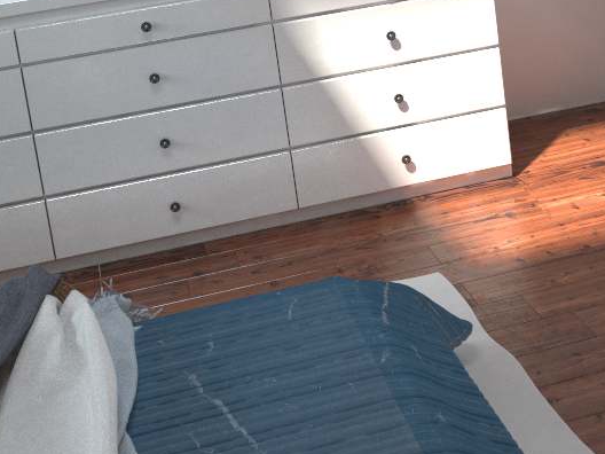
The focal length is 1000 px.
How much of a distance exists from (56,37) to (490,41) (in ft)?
4.61

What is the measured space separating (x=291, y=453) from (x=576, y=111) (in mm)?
2655

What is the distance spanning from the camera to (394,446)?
1.75 metres

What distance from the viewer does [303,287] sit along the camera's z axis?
231cm

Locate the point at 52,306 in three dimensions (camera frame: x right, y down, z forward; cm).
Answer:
(-50, 15, 213)

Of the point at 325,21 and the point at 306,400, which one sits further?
the point at 325,21

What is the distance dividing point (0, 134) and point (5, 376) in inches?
49.2

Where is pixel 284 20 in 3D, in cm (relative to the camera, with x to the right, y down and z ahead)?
(-6, -64, 314)

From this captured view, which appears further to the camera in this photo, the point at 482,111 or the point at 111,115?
the point at 482,111

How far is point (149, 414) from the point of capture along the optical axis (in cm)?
194

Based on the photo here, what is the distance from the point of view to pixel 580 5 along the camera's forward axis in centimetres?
394

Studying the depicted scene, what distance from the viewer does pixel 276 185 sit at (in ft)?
10.9

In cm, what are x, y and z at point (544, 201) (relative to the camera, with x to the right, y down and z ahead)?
(78, -8, 329)

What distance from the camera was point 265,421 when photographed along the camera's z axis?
6.12ft

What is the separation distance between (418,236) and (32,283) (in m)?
1.35

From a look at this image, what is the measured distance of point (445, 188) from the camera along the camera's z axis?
11.4 ft

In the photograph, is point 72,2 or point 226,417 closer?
point 226,417

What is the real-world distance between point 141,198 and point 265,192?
0.39m

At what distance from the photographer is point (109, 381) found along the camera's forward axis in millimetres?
1846

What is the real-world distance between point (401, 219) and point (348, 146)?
0.29 metres

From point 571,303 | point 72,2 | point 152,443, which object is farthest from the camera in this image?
point 72,2

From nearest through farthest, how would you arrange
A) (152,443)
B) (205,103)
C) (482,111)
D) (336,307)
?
(152,443)
(336,307)
(205,103)
(482,111)

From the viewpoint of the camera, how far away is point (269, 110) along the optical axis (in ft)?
10.6
